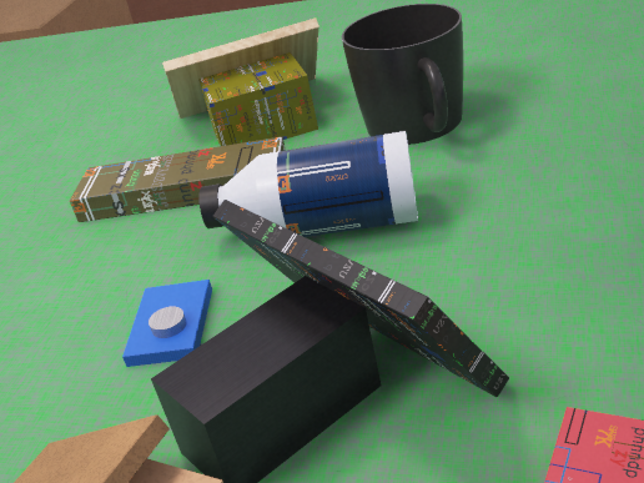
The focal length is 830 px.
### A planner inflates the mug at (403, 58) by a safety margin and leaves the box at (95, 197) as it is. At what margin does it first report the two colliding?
Roughly 68 mm.

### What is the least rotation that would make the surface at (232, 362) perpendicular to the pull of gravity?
Roughly 0°.

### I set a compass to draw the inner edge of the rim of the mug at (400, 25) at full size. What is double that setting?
Roughly 90 mm.

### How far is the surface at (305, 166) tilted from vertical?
Roughly 64°.

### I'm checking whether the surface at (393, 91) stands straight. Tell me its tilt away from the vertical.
Roughly 5°.

